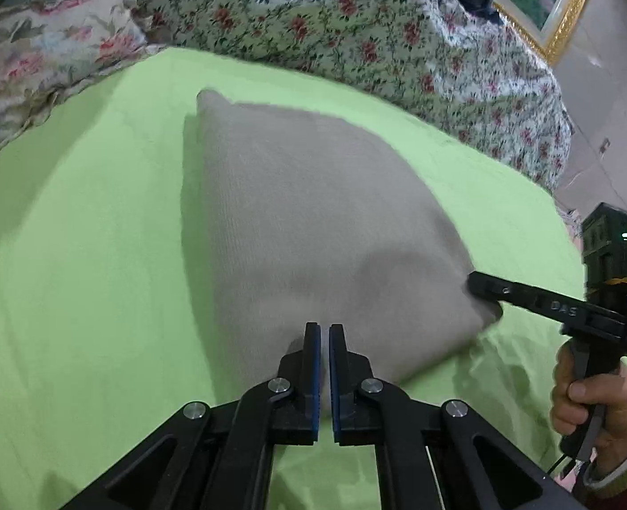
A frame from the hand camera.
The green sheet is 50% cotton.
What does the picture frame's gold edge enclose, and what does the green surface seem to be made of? The frame encloses a picture, and the green surface seems to be made of fabric.
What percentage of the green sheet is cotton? The green sheet is 50% cotton.
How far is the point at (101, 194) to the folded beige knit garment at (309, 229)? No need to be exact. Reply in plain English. The estimated distance from the folded beige knit garment at (309, 229) to the point at (101, 194) is 7 inches.
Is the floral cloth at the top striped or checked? Floral
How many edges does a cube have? Twelve edges
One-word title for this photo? Folding
